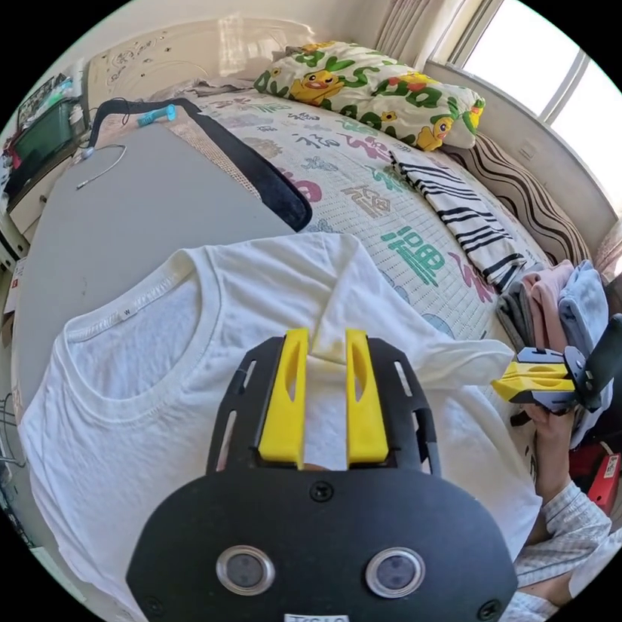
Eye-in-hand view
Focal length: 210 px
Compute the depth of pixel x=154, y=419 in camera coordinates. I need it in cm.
About 15.0 cm.
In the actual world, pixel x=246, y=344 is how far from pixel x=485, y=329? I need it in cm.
About 35.5 cm.
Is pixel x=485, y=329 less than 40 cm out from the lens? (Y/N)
Y.
